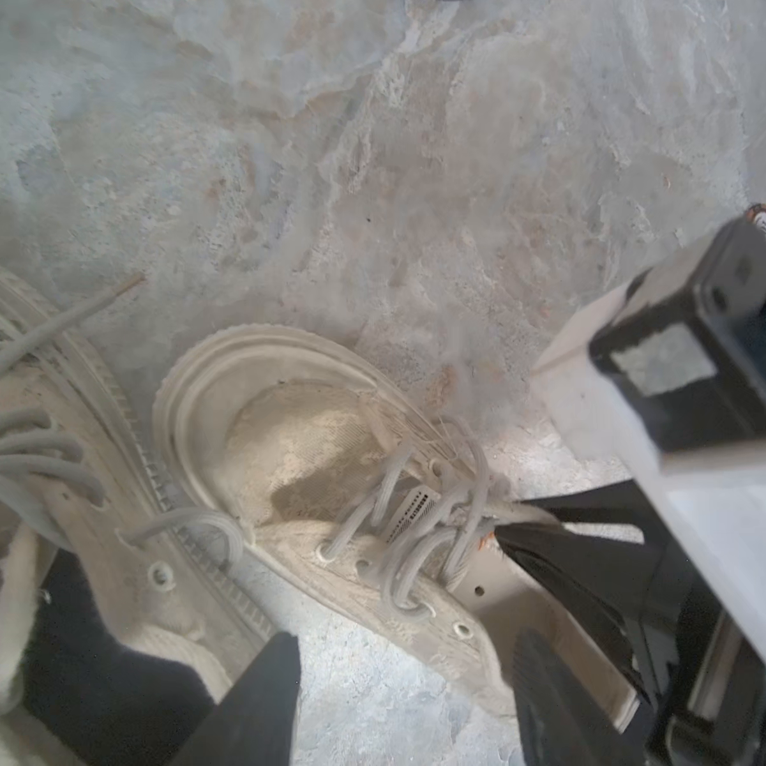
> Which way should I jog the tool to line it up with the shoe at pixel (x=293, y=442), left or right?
left
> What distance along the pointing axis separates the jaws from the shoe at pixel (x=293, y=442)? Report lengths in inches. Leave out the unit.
3.7
